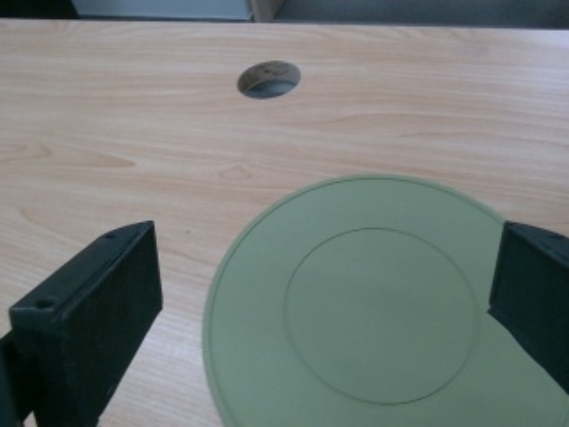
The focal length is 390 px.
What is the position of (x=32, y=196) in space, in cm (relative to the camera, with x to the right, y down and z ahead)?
(-16.5, -1.1, 25.6)

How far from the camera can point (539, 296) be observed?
3.11 inches

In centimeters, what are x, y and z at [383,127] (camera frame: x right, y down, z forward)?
(6.4, -5.6, 25.0)

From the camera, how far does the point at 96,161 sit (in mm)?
269

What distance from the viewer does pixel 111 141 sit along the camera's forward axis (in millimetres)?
280

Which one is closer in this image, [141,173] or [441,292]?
[441,292]

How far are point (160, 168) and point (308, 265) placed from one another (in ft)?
0.416

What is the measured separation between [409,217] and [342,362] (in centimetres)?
8.1

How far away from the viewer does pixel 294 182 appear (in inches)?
9.10

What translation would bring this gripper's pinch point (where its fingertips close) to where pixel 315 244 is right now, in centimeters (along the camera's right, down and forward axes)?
(0.5, 0.9, 8.4)

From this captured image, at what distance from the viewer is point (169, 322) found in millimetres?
187

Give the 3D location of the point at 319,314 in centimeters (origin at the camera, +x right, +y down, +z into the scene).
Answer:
(1.6, 4.5, 17.3)

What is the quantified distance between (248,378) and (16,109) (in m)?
0.307

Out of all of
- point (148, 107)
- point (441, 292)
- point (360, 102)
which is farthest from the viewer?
point (148, 107)

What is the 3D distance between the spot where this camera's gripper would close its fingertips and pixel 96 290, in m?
0.062

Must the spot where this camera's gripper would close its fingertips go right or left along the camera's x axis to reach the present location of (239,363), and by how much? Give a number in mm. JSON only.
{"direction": "left", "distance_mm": 30}

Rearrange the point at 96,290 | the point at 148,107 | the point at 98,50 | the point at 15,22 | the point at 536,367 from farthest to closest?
the point at 15,22 → the point at 98,50 → the point at 148,107 → the point at 536,367 → the point at 96,290

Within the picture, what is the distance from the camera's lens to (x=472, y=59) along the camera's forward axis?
0.921 ft

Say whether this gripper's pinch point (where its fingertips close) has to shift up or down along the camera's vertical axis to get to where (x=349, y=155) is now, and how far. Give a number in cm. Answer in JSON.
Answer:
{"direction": "up", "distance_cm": 4.2}

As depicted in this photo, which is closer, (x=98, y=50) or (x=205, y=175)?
(x=205, y=175)

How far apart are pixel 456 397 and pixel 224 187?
0.161 m

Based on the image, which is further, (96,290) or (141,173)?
(141,173)

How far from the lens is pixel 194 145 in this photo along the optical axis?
0.265 m

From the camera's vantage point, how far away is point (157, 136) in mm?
276

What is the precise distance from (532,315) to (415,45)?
0.274 meters

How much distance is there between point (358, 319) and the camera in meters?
0.169

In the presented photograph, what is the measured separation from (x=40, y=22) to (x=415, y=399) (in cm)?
51.1
